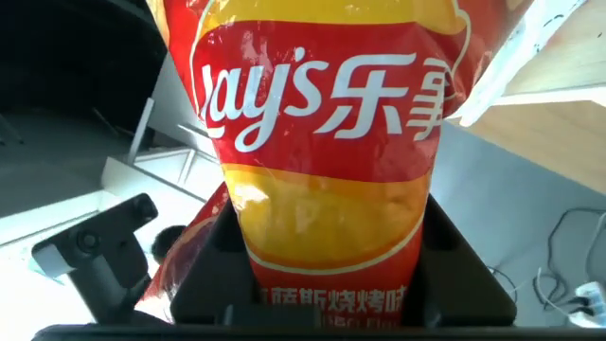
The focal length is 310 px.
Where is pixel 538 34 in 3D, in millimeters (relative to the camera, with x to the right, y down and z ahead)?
(263, -151, 344)

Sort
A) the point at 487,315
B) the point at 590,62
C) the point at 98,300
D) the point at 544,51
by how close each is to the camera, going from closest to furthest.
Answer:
1. the point at 487,315
2. the point at 98,300
3. the point at 590,62
4. the point at 544,51

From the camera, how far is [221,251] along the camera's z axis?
0.08m

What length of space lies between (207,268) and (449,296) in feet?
0.18

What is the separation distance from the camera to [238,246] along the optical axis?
0.268 feet

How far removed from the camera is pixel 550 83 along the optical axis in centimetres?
32.9

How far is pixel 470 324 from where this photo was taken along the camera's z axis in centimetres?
6.2

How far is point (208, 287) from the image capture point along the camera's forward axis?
0.07 m

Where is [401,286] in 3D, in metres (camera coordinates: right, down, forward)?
(0.023, 0.027, 0.072)

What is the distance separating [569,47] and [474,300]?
1.237ft

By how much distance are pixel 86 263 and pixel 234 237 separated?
190mm

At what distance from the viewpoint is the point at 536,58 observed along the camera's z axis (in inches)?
14.10

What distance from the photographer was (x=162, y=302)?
11.5 cm

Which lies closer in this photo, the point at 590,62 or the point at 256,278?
the point at 256,278

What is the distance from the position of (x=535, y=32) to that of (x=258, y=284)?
1.378 ft

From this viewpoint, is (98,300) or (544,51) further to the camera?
(544,51)

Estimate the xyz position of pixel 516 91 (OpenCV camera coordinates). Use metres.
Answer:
(0.263, -0.097, 0.379)

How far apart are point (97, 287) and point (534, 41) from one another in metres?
0.49

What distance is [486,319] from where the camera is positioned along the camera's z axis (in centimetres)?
6.2

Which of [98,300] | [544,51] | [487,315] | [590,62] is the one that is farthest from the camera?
[544,51]

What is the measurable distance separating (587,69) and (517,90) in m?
0.09

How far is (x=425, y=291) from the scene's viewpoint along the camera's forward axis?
6.9cm
